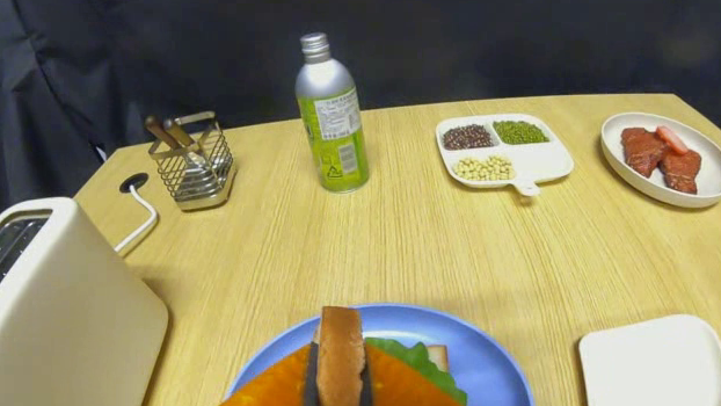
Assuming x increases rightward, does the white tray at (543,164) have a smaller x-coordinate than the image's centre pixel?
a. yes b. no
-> b
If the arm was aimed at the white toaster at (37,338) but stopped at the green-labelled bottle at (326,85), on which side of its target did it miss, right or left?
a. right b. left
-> a
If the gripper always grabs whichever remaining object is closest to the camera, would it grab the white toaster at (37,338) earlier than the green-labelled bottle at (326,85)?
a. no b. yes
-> b
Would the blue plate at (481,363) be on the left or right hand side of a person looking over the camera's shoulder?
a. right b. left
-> a
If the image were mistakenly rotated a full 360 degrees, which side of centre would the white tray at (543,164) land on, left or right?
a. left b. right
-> b
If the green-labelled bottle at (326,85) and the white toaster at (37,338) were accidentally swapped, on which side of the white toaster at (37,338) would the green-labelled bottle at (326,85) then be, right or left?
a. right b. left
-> b
